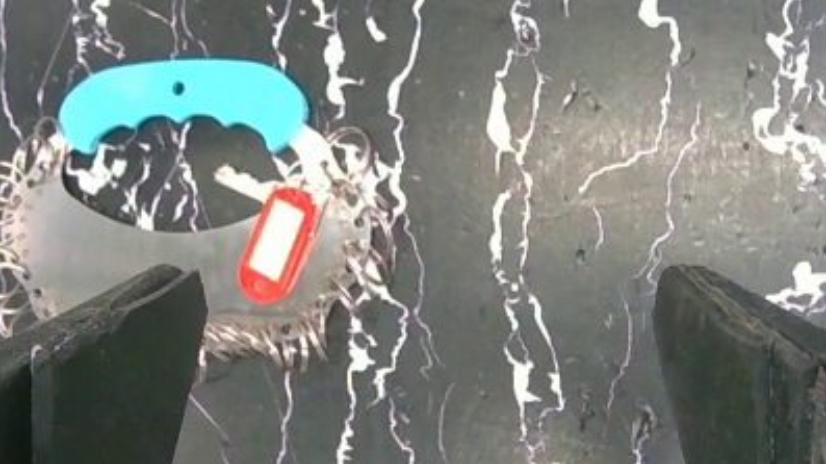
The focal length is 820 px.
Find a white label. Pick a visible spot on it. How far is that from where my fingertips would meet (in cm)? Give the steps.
Where the fingertips would meet: pixel (402, 266), depth ≈ 14.9 cm
White label: pixel (281, 229), depth ≈ 33.1 cm
Ahead = object depth − fingertip depth = 33.1 − 14.9 = 18.2 cm
Right of the fingertips ≈ -5.9 cm
Down from the fingertips ≈ 0.6 cm
Distance = √(ahead² + right² + down²) = √(18.2² + (-5.9)² + 0.6²) = 19.1 cm
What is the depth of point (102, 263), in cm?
35.6
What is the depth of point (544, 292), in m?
0.311
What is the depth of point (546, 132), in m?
0.316
